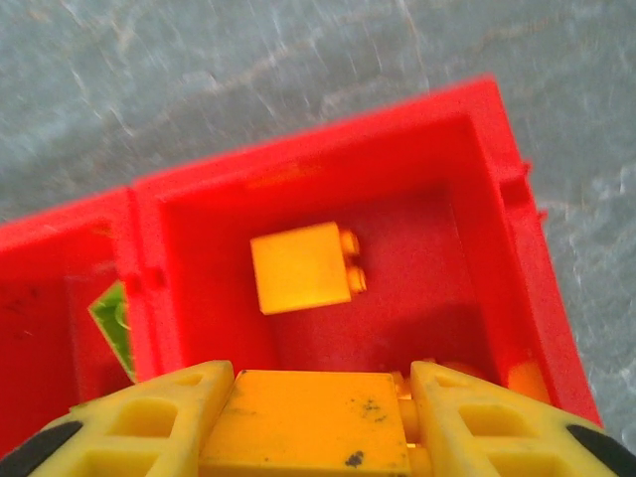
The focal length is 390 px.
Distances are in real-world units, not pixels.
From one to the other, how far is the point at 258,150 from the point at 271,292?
0.065m

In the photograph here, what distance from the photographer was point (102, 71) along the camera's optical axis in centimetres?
23.7

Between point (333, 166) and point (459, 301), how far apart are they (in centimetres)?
9.2

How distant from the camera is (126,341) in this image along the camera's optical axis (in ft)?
0.622

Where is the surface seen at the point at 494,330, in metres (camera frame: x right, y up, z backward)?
(0.069, -0.038, -0.154)

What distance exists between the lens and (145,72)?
0.755 feet

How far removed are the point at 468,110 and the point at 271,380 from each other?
8.9 cm

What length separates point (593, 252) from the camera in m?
0.169

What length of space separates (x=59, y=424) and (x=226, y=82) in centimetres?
19.4

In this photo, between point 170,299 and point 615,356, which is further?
point 615,356

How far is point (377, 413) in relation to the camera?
7.4cm

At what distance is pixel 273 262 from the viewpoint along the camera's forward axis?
0.538 ft

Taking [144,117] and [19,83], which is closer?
[144,117]

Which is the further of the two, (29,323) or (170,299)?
(29,323)

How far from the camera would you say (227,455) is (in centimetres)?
6.6

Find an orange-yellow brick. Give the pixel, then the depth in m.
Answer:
(313, 422), 0.072 m

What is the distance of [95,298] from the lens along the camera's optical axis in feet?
0.719

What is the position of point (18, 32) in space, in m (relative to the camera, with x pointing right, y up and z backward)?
(-0.201, 0.135, -0.256)
